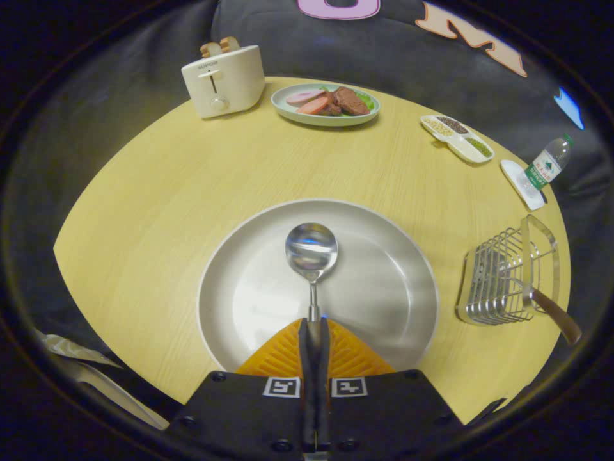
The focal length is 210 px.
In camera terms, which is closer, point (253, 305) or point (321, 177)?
point (253, 305)

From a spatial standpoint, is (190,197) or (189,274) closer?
(189,274)

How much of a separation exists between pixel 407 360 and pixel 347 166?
10.77 inches

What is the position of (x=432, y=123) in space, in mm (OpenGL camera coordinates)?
(256, 260, -323)

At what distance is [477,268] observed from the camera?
167 millimetres

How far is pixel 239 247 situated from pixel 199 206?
4.13 inches

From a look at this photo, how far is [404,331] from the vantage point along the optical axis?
159mm

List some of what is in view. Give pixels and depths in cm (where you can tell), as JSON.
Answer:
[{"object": "metal spoon", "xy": [311, 250]}, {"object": "brown-handled utensil", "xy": [553, 314]}, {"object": "pale round plate", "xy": [389, 301], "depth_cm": 17.9}, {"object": "divided condiment dish", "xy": [457, 136], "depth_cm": 31.0}, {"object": "wire cutlery holder", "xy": [499, 282]}, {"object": "small white tray", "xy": [523, 184]}]

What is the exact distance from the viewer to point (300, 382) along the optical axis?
62 millimetres

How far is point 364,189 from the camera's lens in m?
0.258

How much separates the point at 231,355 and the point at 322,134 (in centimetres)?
35.6

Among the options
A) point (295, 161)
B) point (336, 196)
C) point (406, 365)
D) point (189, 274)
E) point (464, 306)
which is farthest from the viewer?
point (295, 161)

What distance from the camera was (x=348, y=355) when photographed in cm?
8.8

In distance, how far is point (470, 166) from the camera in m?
0.286

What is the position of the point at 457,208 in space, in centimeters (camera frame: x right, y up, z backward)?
(21.7, 3.9, -24.5)

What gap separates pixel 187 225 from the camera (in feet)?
0.767

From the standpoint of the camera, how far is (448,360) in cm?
14.9

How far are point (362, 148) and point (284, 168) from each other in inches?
4.95
